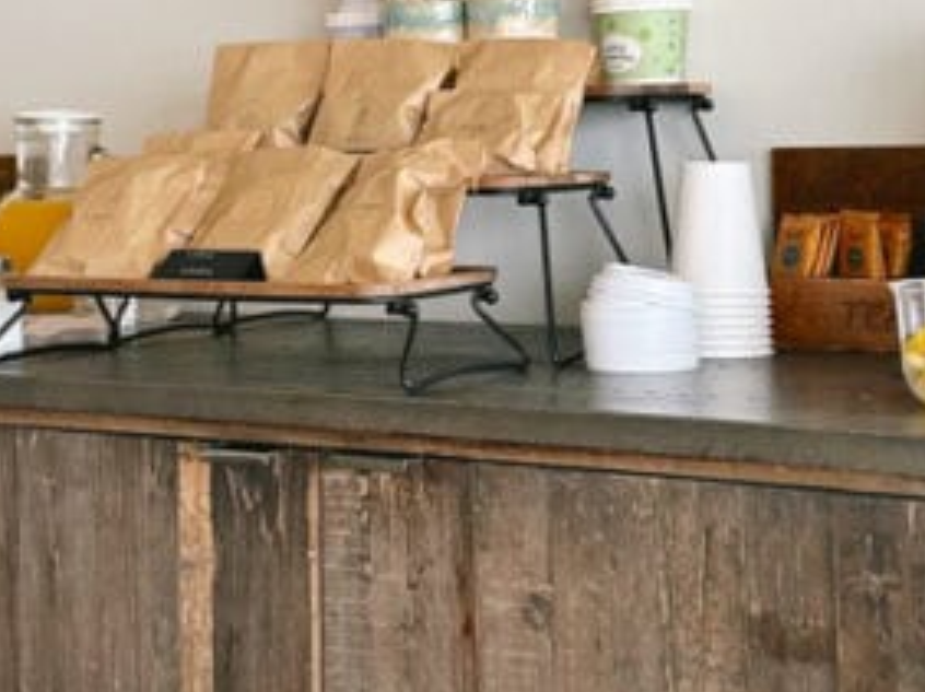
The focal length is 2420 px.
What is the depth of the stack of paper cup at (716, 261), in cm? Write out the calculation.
Opposite edges: (709, 158), (730, 363)
True size ~ 18.2 cm
Apparent size = sqrt((730 - 709)**2 + (363 - 158)**2) = 206 px
Distance from the camera = focal length * true size / apparent size = 2420 * 18.2 / 206 = 213.8 cm
